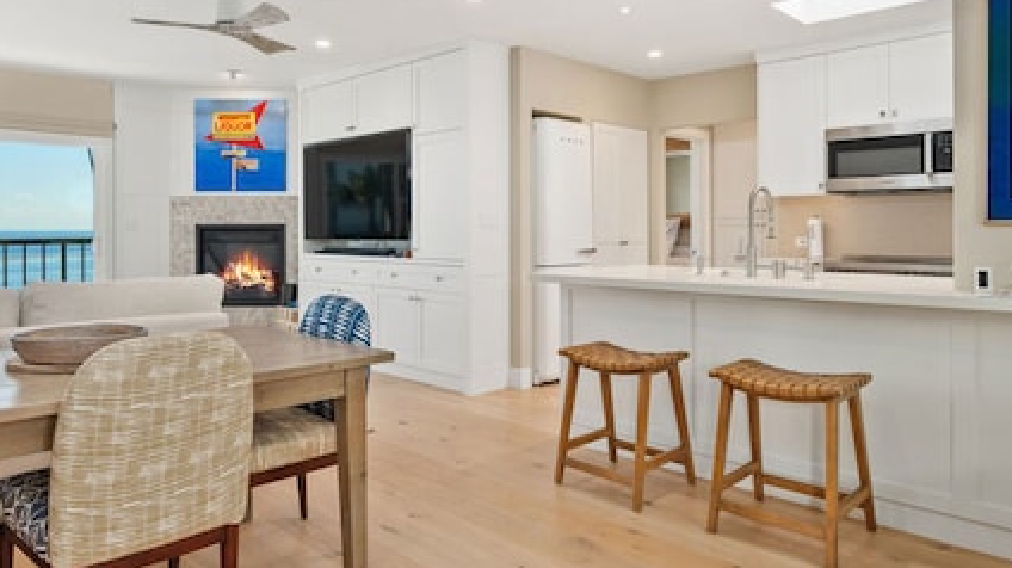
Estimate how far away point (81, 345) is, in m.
1.990
